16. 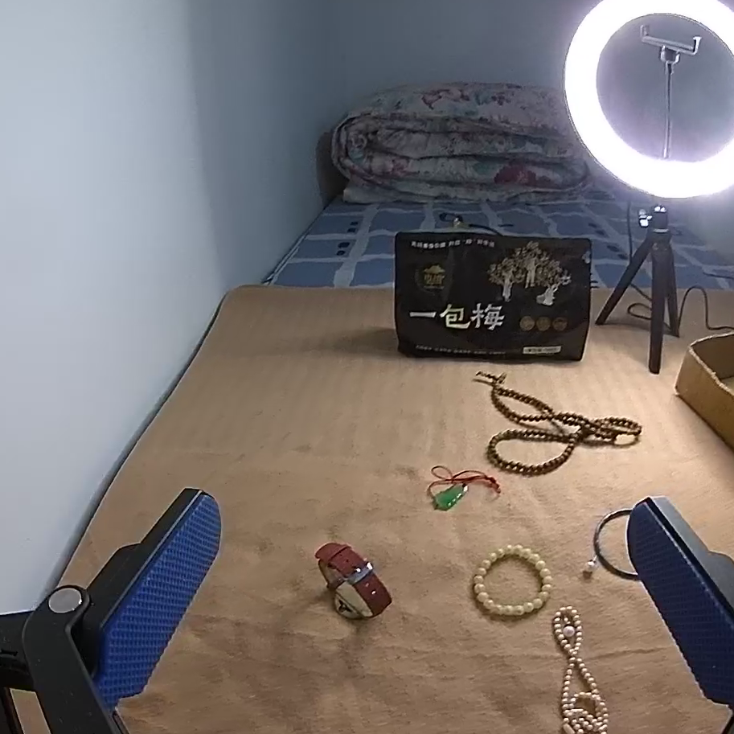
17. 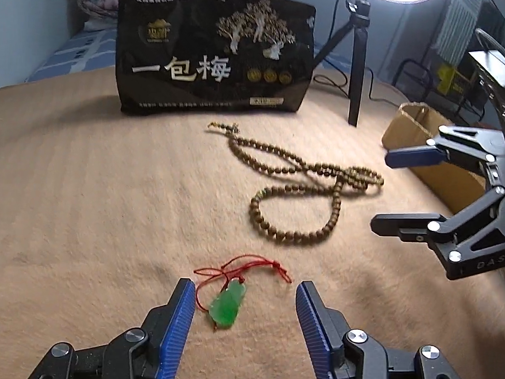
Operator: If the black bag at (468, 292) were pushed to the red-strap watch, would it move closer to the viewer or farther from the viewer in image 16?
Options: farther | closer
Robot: closer
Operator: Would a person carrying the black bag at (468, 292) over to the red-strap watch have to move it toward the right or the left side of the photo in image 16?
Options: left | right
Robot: left
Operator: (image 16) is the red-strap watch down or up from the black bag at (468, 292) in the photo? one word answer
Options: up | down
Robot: down
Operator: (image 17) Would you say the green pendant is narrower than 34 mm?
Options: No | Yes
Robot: Yes
